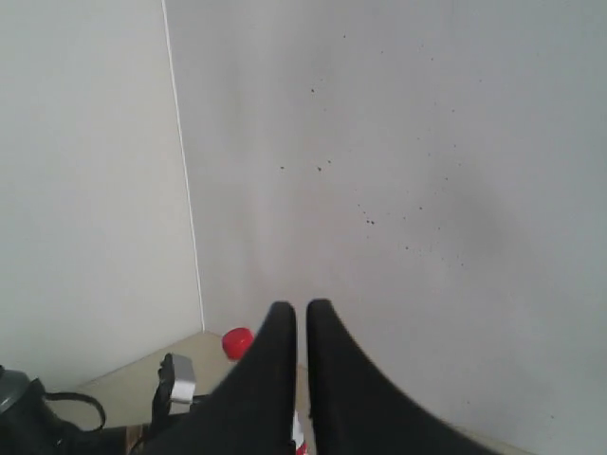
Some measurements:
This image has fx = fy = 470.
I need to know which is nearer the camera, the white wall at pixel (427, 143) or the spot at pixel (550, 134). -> the spot at pixel (550, 134)
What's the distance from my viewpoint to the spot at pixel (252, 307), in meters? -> 1.053 m
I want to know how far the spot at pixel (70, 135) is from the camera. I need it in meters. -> 0.892 m
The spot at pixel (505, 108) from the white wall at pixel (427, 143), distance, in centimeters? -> 11.9 cm
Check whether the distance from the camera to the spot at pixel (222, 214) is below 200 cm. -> yes
